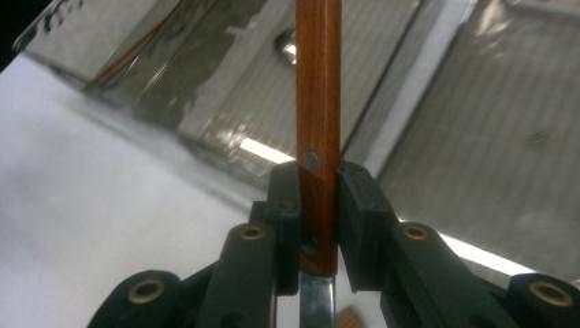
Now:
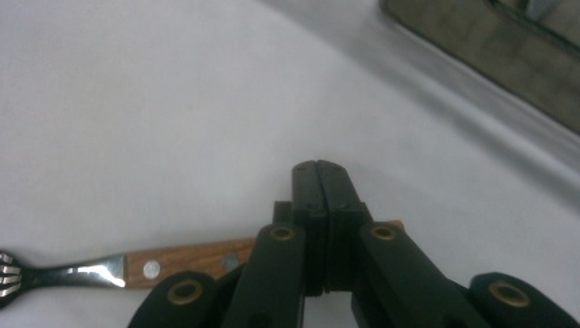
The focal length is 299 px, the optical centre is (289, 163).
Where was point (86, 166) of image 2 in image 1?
out of view
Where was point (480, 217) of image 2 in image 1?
out of view
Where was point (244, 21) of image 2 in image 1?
hidden
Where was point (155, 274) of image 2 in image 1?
out of view
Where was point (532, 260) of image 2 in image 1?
out of view
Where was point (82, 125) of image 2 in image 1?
out of view
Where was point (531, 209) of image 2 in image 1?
out of view
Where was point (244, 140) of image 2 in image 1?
out of view
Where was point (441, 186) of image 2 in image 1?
out of view
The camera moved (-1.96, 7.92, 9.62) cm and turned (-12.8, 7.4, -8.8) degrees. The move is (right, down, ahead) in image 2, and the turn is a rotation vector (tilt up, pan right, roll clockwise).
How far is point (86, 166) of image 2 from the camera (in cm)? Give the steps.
In image 1: out of view, so can't triangulate
Depth by eye: about 12.5 cm
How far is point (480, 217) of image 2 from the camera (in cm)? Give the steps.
In image 1: out of view, so can't triangulate
Depth by eye: about 11.1 cm
